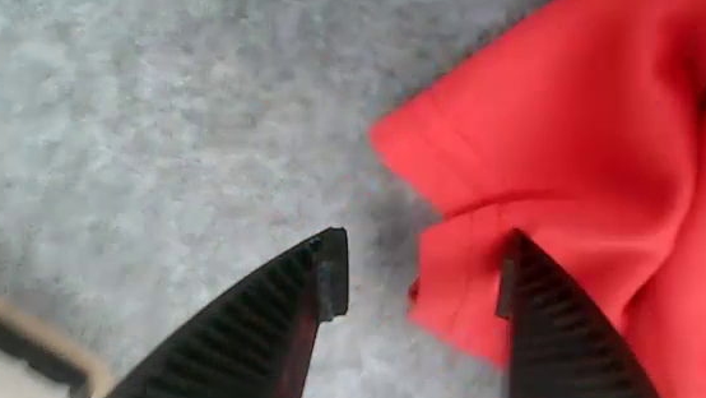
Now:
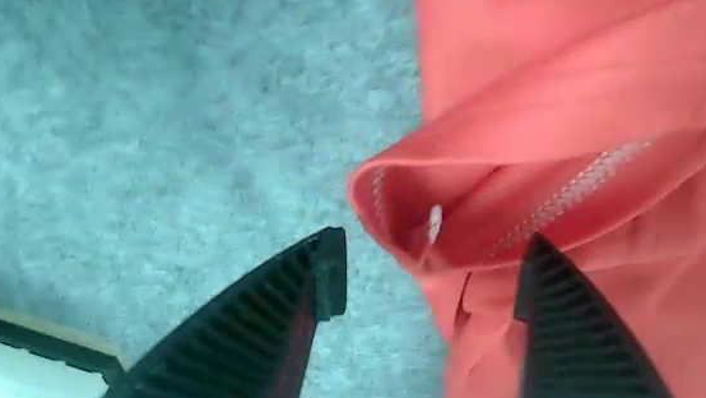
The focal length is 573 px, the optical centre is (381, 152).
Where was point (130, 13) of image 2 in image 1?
[384, 12]
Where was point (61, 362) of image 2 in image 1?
[23, 361]
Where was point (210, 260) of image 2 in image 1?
hidden
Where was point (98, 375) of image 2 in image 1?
[65, 387]
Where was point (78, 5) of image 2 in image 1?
out of view
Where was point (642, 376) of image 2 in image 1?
on the gripper
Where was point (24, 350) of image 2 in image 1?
out of view
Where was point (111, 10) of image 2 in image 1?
out of view
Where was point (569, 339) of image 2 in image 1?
on the gripper
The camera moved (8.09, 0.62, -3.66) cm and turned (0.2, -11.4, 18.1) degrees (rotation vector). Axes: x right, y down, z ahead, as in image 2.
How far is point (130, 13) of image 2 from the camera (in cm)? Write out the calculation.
In image 1: (384, 12)
Lens distortion: small
Without the rotation = (384, 12) rotated by (-0.2, 11.4, -18.1) degrees = (453, 0)
Disparity in x = 453 − 130 = 323 px
Pixels from centre = 453 − 381 = 72 px
Depth = (focal length × move right − pixels from centre × move ahead) ÷ disparity = (573 × 8.09 − 72 × (-3.66)) ÷ 323 = (4635.57 − (-263.52)) ÷ 323 = 4899.09 ÷ 323 = 15.2 cm
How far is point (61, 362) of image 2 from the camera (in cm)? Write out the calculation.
In image 1: (23, 361)
Lens distortion: small
Without the rotation = (23, 361) rotated by (-0.2, 11.4, -18.1) degrees = (237, 421)
Disparity in x = 237 − 61 = 176 px
Pixels from centre = 237 − 381 = -144 px
Depth = (focal length × move right − pixels from centre × move ahead) ÷ disparity = (573 × 8.09 − (-144) × (-3.66)) ÷ 176 = (4635.57 − 527.04) ÷ 176 = 4108.53 ÷ 176 = 23.3 cm
